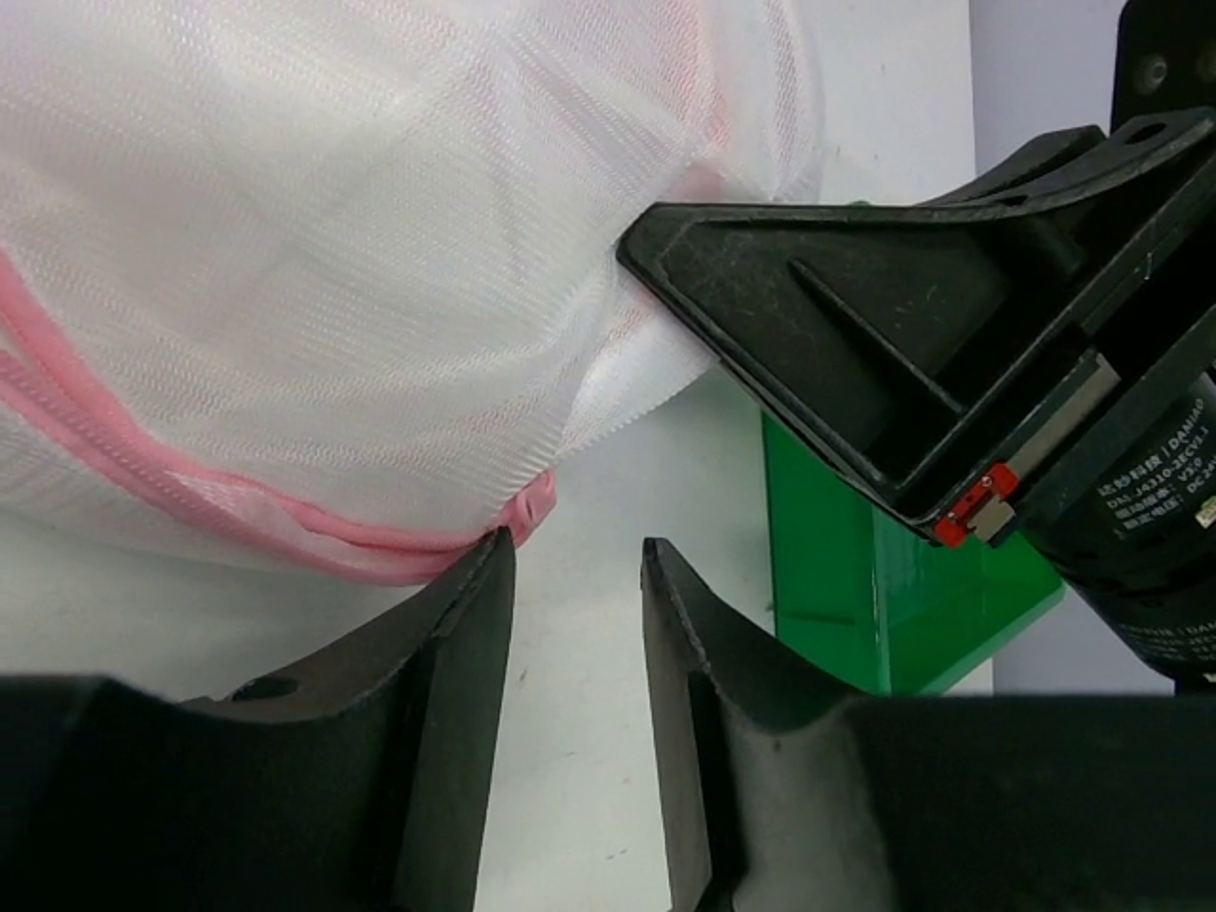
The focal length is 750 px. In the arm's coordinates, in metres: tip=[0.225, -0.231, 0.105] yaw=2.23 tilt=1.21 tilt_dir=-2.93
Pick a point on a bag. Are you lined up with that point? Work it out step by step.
Bag: at (323, 312)
Going straight down, the gripper lands at: (326, 546)
Error right in the picture: about -0.051 m
Error up in the picture: about 0.038 m
Picture right, in the arm's axes = (cos(yaw), sin(yaw)) = (cos(2.23), sin(2.23)) = (-0.612, 0.790)
Picture up, in the arm's axes = (-sin(yaw), cos(yaw)) = (-0.790, -0.612)
Move = error right * picture right + error up * picture up = -0.051 * (-0.612, 0.790) + 0.038 * (-0.790, -0.612) = (0.001, -0.064) m
Goal = tip + move = (0.225, -0.231) + (0.001, -0.064) = (0.226, -0.295) m
Distance to move = sqrt(0.001^2 + (-0.064)^2) = 0.064 m
Lined up (within 0.02 m)? 0.064 >= 0.02, so no
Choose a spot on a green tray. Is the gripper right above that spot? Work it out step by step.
Green tray: at (859, 565)
Going straight down, the gripper lands at: (326, 546)
Error right in the picture: about 0.229 m
Error up in the picture: about -0.004 m
Picture right, in the arm's axes = (cos(yaw), sin(yaw)) = (cos(2.23), sin(2.23)) = (-0.612, 0.790)
Picture up, in the arm's axes = (-sin(yaw), cos(yaw)) = (-0.790, -0.612)
Move = error right * picture right + error up * picture up = 0.229 * (-0.612, 0.790) + (-0.004) * (-0.790, -0.612) = (-0.137, 0.183) m
Goal = tip + move = (0.225, -0.231) + (-0.137, 0.183) = (0.088, -0.048) m
Distance to move = sqrt((-0.137)^2 + 0.183^2) = 0.229 m
Lined up (within 0.02 m)? 0.229 >= 0.02, so no
